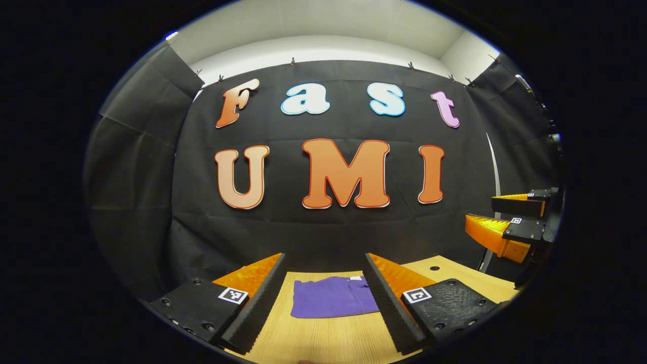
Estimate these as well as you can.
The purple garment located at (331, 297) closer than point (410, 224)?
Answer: yes
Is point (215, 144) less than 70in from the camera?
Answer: yes
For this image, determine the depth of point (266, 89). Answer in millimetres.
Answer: About 713mm from the camera.
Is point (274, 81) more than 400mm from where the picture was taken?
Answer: yes
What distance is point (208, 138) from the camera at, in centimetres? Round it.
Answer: Roughly 71cm from the viewpoint.
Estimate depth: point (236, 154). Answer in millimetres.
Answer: The depth is 693mm.
